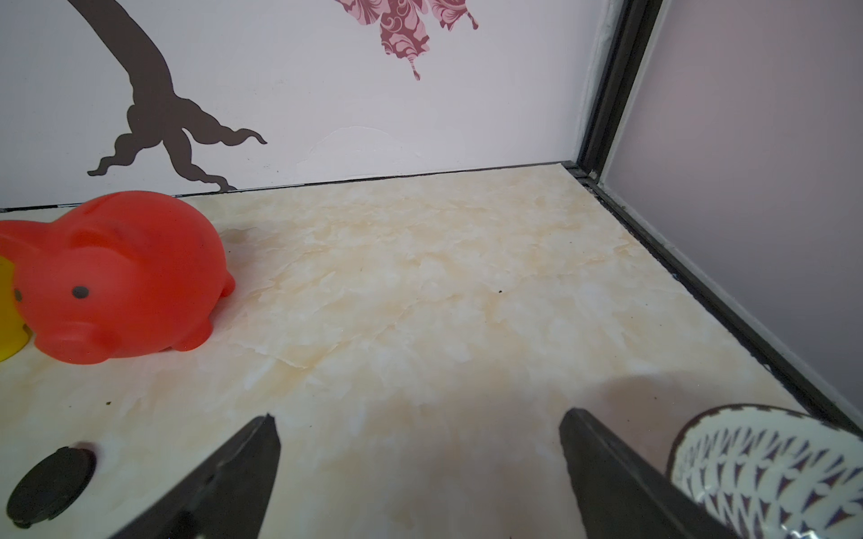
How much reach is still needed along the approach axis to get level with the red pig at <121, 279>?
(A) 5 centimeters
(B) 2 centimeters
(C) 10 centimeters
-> C
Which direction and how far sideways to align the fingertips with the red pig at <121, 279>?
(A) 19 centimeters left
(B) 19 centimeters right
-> A
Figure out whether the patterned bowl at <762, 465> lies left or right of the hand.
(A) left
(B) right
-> B
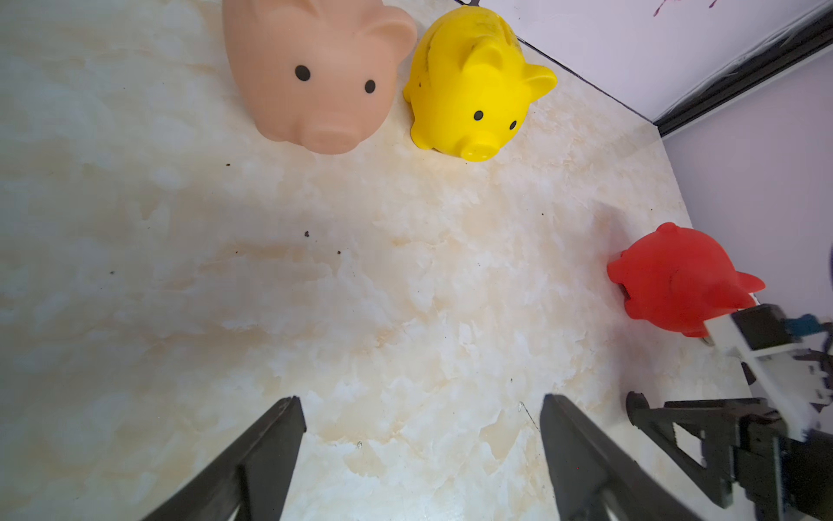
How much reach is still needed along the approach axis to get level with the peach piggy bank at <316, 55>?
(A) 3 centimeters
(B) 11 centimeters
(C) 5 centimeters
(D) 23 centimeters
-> B
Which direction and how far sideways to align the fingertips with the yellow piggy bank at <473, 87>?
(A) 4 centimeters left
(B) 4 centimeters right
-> B
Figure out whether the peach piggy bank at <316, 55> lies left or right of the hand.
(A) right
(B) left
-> B
